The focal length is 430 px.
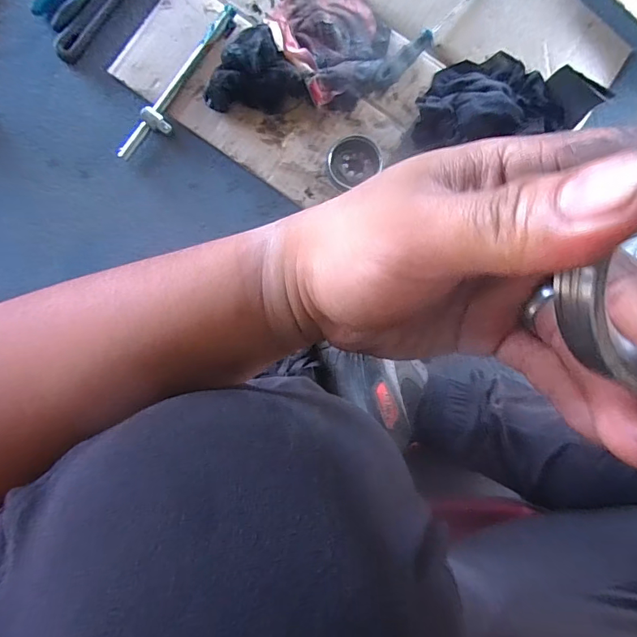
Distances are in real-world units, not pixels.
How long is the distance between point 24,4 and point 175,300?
66.3 centimetres

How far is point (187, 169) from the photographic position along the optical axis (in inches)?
22.85

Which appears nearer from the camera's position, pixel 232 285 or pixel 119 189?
pixel 232 285

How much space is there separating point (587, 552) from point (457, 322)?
0.39m

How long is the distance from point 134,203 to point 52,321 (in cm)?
45.4

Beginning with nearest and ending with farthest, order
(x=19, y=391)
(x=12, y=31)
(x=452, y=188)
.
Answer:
1. (x=452, y=188)
2. (x=19, y=391)
3. (x=12, y=31)

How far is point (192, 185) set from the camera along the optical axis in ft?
1.91

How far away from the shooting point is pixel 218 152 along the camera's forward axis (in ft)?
1.90

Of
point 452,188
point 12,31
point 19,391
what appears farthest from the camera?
point 12,31

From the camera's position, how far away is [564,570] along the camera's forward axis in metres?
0.40

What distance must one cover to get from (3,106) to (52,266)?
0.737ft

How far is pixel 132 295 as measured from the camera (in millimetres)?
172

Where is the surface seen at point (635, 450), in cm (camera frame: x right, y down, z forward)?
(8.6, 3.6, 11.8)

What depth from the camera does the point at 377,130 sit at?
0.58m

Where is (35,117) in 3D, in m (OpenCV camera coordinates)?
(-0.385, -0.273, 0.582)

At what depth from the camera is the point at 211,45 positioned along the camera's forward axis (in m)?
0.57

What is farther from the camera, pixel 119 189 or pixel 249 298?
pixel 119 189

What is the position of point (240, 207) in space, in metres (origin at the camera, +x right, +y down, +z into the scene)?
(-0.106, -0.151, 0.585)

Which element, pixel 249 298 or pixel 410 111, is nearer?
pixel 249 298

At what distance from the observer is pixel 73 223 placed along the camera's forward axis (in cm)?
57.5

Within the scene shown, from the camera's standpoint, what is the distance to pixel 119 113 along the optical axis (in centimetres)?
58.2

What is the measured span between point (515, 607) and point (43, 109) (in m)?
0.78

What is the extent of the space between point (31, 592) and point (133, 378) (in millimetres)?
73
